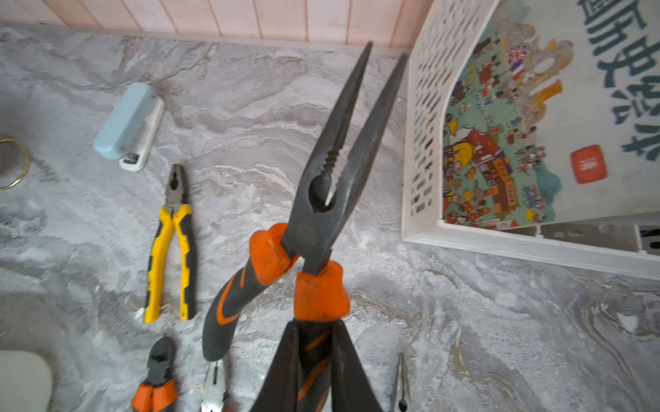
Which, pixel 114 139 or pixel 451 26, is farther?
pixel 114 139

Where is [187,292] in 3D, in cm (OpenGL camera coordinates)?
(-14.6, -9.3, -25.9)

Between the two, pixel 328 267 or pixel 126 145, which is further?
pixel 126 145

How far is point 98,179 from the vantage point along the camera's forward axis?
1.031 ft

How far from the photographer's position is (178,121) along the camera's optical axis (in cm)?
33.3

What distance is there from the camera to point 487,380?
0.811 ft

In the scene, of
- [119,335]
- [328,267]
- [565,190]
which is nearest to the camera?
[328,267]

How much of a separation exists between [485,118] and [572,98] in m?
0.06

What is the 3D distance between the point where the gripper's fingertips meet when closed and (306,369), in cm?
1.4

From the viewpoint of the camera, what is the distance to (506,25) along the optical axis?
0.20 meters

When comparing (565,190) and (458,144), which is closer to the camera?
(565,190)

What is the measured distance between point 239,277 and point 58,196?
14.46 inches

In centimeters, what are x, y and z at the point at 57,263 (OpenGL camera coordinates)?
(-32.4, -7.1, -28.8)

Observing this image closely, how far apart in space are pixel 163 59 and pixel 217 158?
191 mm

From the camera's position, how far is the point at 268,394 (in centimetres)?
6.0

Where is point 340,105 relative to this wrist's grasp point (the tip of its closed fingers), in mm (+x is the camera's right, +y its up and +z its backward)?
(8, 86, 7)

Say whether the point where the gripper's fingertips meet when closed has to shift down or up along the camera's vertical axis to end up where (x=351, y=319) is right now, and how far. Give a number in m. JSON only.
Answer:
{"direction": "down", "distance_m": 0.073}

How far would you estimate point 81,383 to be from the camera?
0.829ft

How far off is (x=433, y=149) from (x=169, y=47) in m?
0.42

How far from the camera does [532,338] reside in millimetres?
256

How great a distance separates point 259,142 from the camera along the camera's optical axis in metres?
0.32

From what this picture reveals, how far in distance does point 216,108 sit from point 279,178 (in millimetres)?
140

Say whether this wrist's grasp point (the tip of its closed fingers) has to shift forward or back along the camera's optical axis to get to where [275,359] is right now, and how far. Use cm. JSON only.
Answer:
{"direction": "back", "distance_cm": 2.3}

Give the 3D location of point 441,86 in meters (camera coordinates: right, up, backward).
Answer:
(0.123, 0.108, -0.227)

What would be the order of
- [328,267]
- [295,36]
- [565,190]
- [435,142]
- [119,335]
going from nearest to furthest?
[328,267] → [565,190] → [435,142] → [119,335] → [295,36]

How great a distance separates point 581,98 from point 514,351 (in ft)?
0.80

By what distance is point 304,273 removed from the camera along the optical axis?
0.09m
